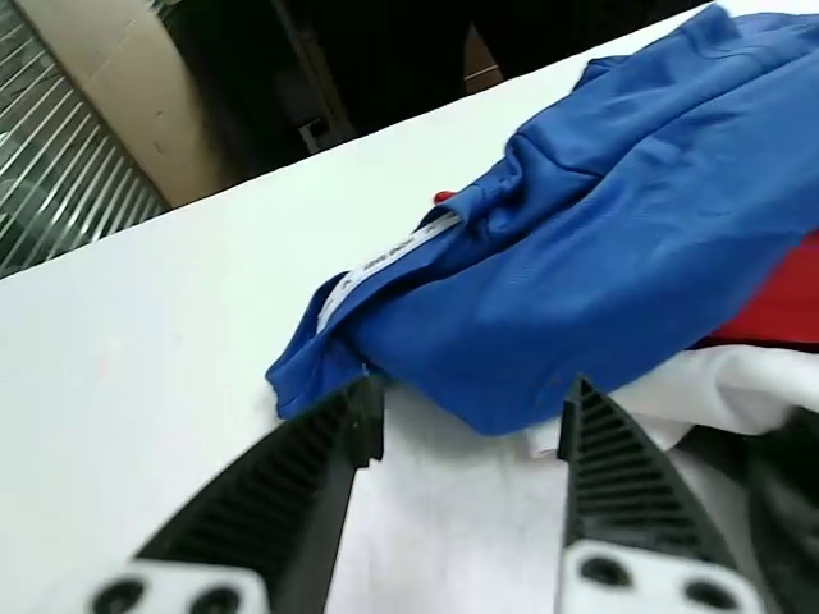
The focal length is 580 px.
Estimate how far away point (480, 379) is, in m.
0.197
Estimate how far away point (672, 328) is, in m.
0.171
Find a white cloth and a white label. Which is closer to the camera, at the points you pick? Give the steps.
White cloth: at (737, 389), depth ≈ 16.7 cm
White label: at (448, 220), depth ≈ 26.1 cm
Compare the depths: 16.7 < 26.1
Answer: white cloth
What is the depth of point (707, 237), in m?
0.170
